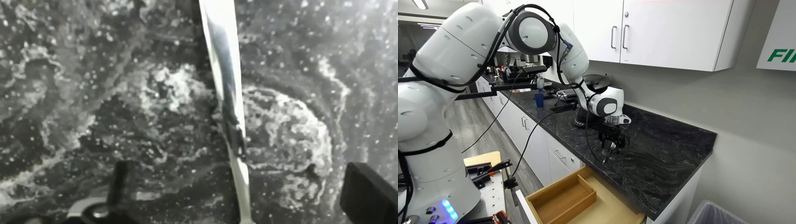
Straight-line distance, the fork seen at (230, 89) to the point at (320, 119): 43 millimeters.
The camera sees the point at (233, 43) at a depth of 155 millimeters.
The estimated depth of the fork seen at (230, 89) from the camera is 160 millimeters.
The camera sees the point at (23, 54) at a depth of 154 millimeters.
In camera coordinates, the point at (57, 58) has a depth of 156 millimeters.
